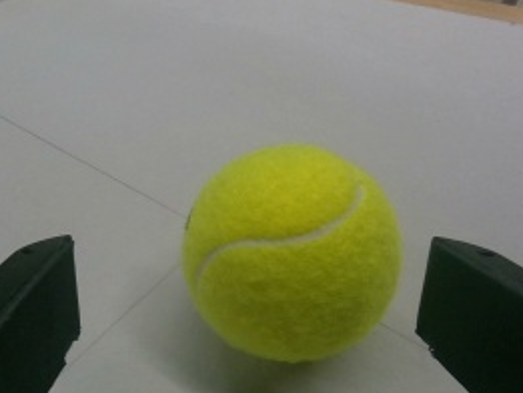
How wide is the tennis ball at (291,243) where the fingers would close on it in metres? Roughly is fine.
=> Somewhere near 0.06m.
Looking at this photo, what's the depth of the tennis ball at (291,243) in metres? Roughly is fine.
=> Estimated at 0.11m.
